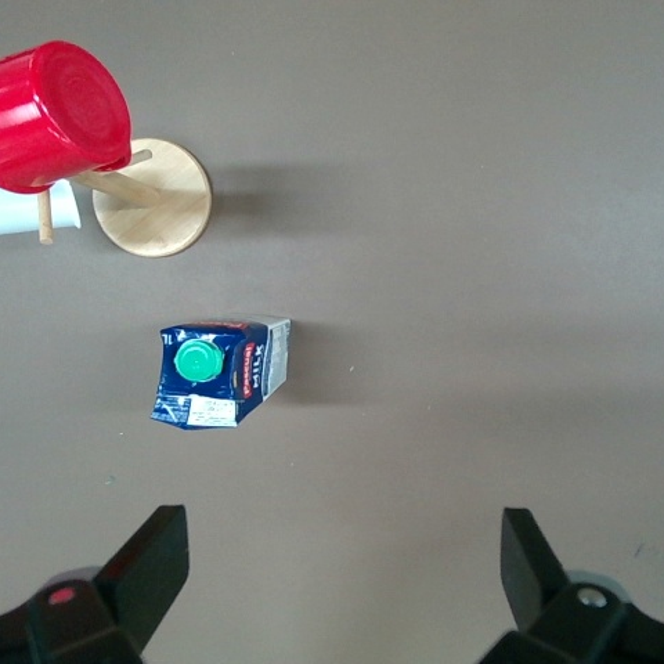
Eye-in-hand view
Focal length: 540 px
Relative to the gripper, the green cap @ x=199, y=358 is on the left.
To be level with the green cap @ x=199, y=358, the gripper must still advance 24.1 cm.
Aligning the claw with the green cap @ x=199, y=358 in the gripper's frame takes 12.4 cm to the left and 2.5 cm up.
